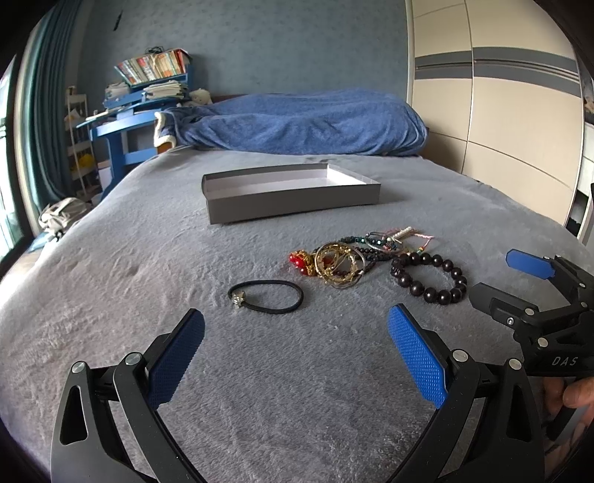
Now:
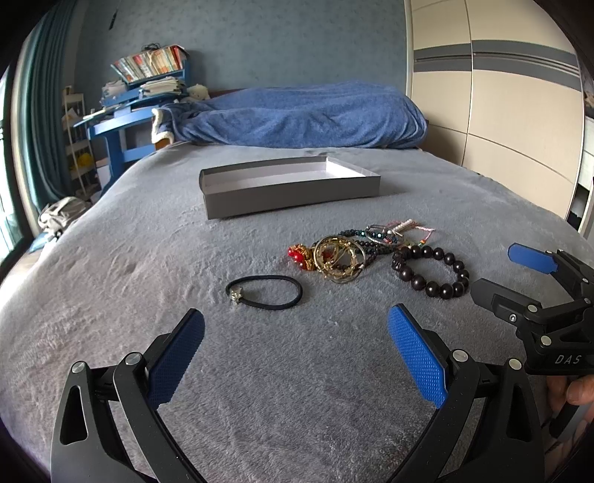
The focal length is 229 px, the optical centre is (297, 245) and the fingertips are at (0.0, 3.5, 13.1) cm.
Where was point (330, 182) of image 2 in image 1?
[330, 190]
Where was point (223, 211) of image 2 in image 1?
[225, 216]
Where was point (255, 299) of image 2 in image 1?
[257, 303]
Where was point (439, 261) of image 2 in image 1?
[438, 267]
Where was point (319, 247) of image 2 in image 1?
[320, 253]
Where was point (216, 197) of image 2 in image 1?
[218, 203]
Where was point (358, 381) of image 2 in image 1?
[357, 383]
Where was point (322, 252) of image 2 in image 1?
[323, 258]
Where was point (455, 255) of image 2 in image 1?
[453, 261]
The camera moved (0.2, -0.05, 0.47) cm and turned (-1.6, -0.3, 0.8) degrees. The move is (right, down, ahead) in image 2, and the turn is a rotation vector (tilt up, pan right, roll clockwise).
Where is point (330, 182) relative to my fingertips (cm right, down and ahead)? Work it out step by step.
Match in image 1: (330, 190)
Lens distortion: small
With the camera's turn undone = (330, 190) rotated by (1.6, 0.3, -0.8) degrees = (331, 183)
Parallax in x = 331 - 330 = 1 px, too small to triangulate
Depth by eye: about 32.9 cm
Right of the camera: about 4.9 cm
Down from the camera: about -9.3 cm
From the fingertips = (right, down, depth) - fingertips = (4.9, -9.3, 32.9) - (0.0, 3.5, 13.1) = (4.9, -12.8, 19.8) cm
Would the fingertips close on that exact spot? no
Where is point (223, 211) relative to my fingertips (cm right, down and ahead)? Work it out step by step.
Match in image 1: (225, 216)
Lens distortion: small
With the camera's turn undone = (225, 216) rotated by (1.6, 0.3, -0.8) degrees = (226, 211)
Parallax in x = 226 - 223 = 3 px, too small to triangulate
Depth by eye: about 28.8 cm
Right of the camera: about -9.7 cm
Down from the camera: about -4.5 cm
From the fingertips = (right, down, depth) - fingertips = (-9.7, -4.5, 28.8) - (0.0, 3.5, 13.1) = (-9.7, -8.0, 15.7) cm
Would the fingertips close on that exact spot? no
